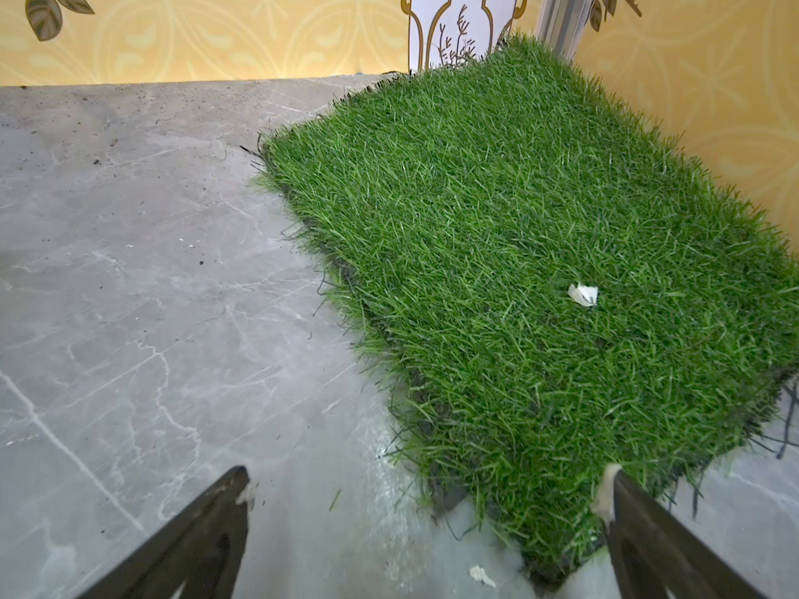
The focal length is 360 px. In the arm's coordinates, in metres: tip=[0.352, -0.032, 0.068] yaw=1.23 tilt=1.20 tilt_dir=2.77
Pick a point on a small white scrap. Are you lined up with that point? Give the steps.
Small white scrap: at (581, 293)
Spot straight below the gripper: (405, 532)
Gap right in the picture ~ 0.095 m
Gap up in the picture ~ 0.104 m
Picture right, in the arm's axes = (cos(yaw), sin(yaw)) = (cos(1.23), sin(1.23)) = (0.334, 0.942)
Picture up, in the arm's axes = (-sin(yaw), cos(yaw)) = (-0.942, 0.334)
Move = gap right * picture right + gap up * picture up = 0.095 * (0.334, 0.942) + 0.104 * (-0.942, 0.334) = (-0.066, 0.124) m
Goal = tip + move = (0.352, -0.032) + (-0.066, 0.124) = (0.286, 0.092) m
Length of the move = sqrt((-0.066)**2 + 0.124**2) = 0.140 m
Lined up (within 0.02 m)? 0.140 >= 0.02, so no
